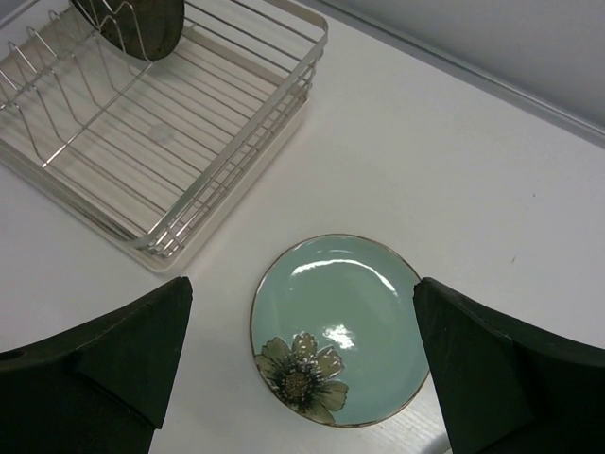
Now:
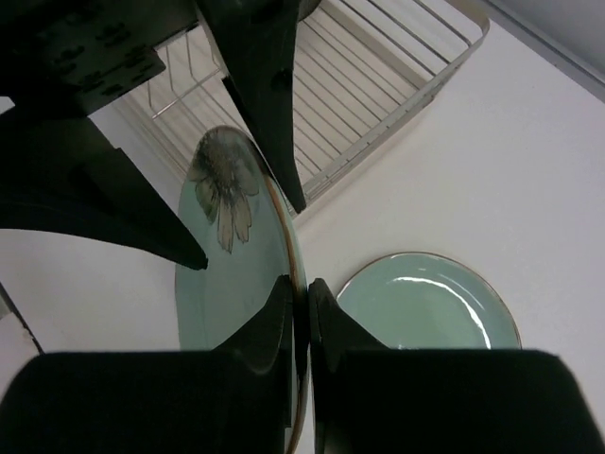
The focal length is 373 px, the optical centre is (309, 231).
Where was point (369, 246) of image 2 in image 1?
[277, 241]
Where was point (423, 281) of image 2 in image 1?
[333, 262]
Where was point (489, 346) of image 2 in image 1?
[402, 305]
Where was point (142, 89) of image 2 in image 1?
[27, 142]
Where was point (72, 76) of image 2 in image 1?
moved
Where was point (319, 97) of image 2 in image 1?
[205, 118]
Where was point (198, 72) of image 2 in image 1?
[81, 115]
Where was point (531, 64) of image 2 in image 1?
[389, 56]
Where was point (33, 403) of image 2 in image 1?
on the gripper
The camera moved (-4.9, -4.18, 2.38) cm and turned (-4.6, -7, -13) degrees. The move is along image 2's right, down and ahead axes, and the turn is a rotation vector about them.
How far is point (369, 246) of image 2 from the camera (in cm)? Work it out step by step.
Match in image 1: (277, 241)
Lens distortion: small
With the camera's turn undone = (277, 241) rotated by (4.6, 7, 13) degrees = (324, 209)
Shift in x = 324 - 369 = -45 px
Pixels from centre = 324 - 309 = 15 px
Depth = (focal length * move right - pixels from centre * move ahead) / shift = (373 * (-4.9) - 15 * 2.38) / (-45) = (-1827.7 - 35.7) / (-45) = -1863.4 / (-45) = 41.4 cm
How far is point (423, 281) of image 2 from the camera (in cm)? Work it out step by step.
Match in image 1: (333, 262)
Lens distortion: small
With the camera's turn undone = (333, 262) rotated by (4.6, 7, 13) degrees = (374, 242)
Shift in x = 374 - 423 = -49 px
Pixels from centre = 374 - 309 = 65 px
Depth = (focal length * move right - pixels from centre * move ahead) / shift = (373 * (-4.9) - 65 * 2.38) / (-49) = (-1827.7 - 154.7) / (-49) = -1982.4 / (-49) = 40.5 cm
